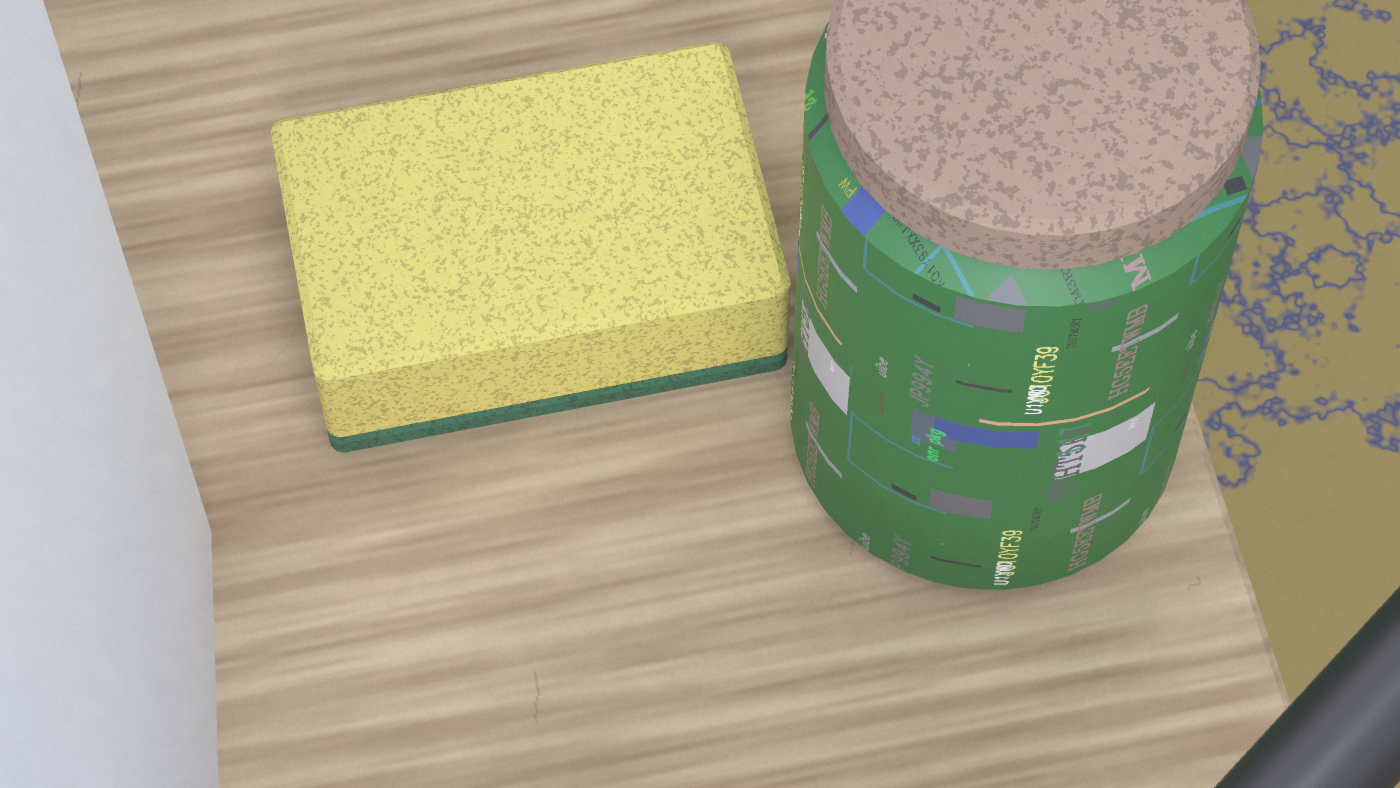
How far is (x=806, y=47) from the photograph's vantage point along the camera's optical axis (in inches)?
28.07

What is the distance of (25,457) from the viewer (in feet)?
1.434

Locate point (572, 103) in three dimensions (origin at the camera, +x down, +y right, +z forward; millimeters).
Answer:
(-61, -27, 664)

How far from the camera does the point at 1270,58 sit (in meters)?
1.611

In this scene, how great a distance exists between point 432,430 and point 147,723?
0.465 ft

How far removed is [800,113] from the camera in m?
0.704

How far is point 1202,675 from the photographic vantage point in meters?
0.639

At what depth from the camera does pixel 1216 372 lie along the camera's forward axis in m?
1.524

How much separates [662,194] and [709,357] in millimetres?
36

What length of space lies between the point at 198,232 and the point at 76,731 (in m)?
0.246

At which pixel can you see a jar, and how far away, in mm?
(1013,269), 539 mm

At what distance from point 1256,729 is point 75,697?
0.876 feet

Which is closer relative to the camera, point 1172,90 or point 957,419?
point 1172,90

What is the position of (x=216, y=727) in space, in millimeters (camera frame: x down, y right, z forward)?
(67, -97, 634)

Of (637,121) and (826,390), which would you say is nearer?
(826,390)

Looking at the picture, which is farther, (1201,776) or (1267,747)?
(1201,776)

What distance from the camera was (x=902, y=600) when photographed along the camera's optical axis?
647 mm

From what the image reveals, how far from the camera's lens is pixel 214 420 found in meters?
0.668
